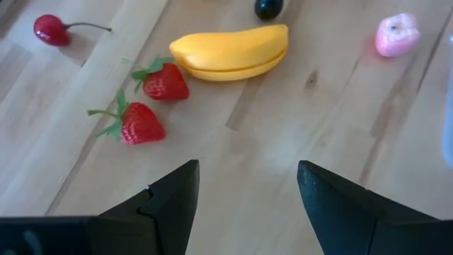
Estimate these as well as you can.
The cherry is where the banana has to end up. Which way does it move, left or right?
left
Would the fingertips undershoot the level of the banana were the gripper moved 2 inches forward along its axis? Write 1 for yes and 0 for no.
1
